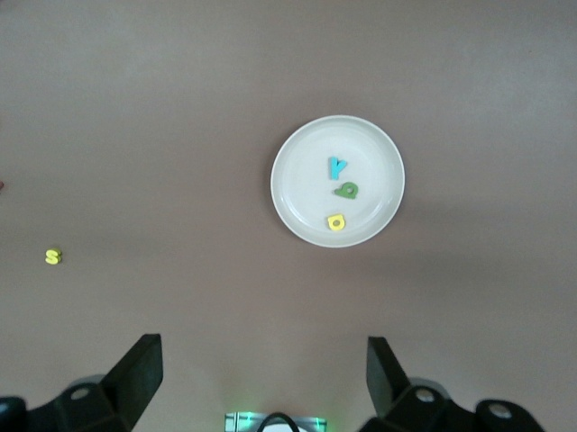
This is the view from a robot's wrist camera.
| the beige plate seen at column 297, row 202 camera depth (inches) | 21.4 |
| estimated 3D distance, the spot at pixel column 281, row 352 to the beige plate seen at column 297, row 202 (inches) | 11.0 |
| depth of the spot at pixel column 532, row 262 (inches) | 22.6 |
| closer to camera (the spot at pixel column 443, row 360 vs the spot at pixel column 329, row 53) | spot at pixel column 329, row 53 |
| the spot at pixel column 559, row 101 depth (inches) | 19.9 |
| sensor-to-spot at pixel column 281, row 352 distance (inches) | 24.7 |
